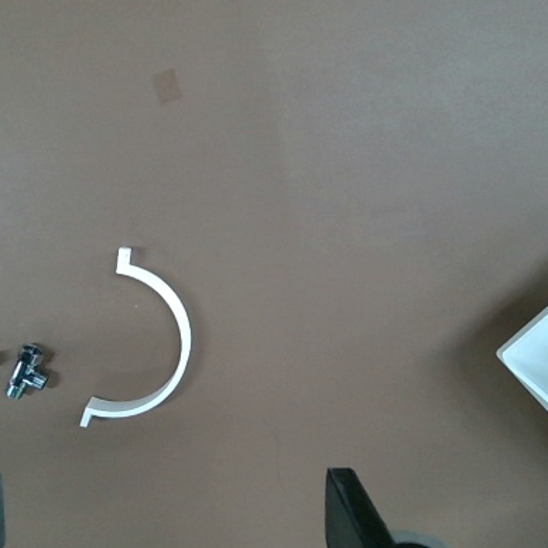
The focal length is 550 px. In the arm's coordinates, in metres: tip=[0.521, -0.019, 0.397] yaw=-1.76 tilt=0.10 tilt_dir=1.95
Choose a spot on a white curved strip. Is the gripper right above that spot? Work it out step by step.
White curved strip: pixel (184, 338)
Going straight down, the gripper lands at: (224, 281)
Gap right in the image: about -0.042 m
Gap up in the image: about -0.057 m
Image right, in the arm's axes = (cos(yaw), sin(yaw)) = (cos(-1.76), sin(-1.76)) = (-0.188, -0.982)
Image up, in the arm's axes = (-sin(yaw), cos(yaw)) = (0.982, -0.188)
Move = gap right * image right + gap up * image up = -0.042 * (-0.188, -0.982) + (-0.057) * (0.982, -0.188) = (-0.048, 0.052) m
Goal = tip + move = (0.521, -0.019) + (-0.048, 0.052) = (0.473, 0.033) m
Distance to move = sqrt((-0.048)^2 + 0.052^2) = 0.071 m
Lined up (within 0.02 m)? 0.071 >= 0.02, so no
